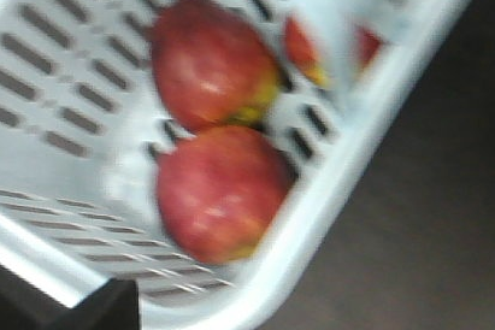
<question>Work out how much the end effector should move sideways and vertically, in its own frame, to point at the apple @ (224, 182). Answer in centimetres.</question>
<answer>left: 5.2 and down: 4.4</answer>
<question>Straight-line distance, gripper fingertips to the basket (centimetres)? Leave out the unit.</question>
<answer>26.2</answer>
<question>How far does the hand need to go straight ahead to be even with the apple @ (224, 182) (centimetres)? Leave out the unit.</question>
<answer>19.0</answer>
